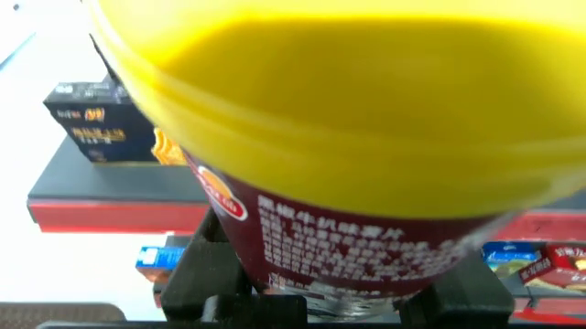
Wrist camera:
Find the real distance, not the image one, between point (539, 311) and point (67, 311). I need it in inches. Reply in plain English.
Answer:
Point (539, 311) and point (67, 311) sit about 38 inches from each other.
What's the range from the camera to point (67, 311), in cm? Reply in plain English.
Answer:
Measured from the camera, point (67, 311) is 33 centimetres away.
